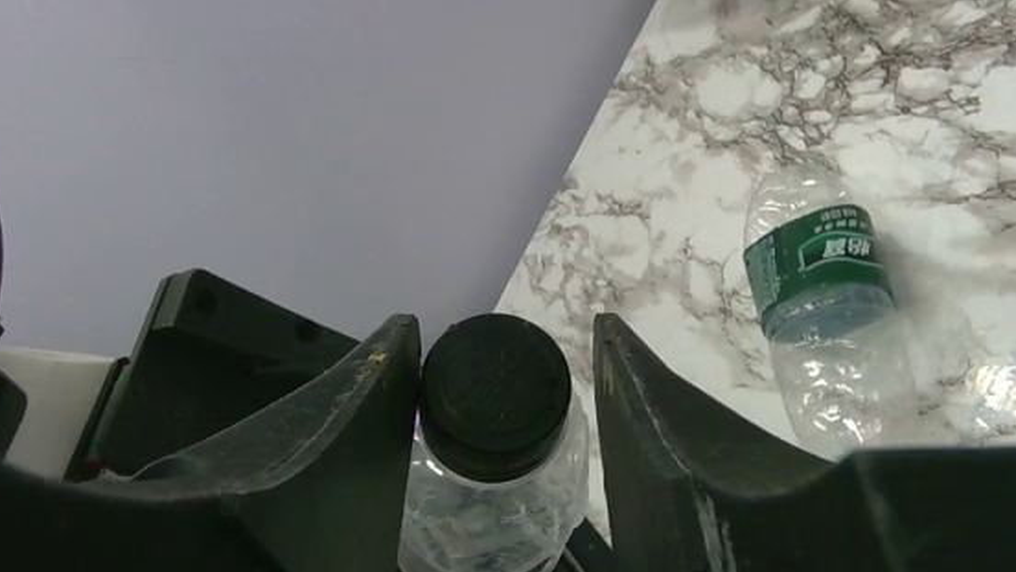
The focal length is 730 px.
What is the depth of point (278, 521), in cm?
6.2
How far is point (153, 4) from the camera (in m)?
0.633
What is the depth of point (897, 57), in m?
0.471
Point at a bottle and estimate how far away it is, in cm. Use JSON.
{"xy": [834, 333], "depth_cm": 37.8}
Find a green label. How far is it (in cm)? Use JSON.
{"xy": [827, 247], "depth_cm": 39.3}
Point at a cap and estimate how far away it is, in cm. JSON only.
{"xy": [496, 398], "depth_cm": 13.5}
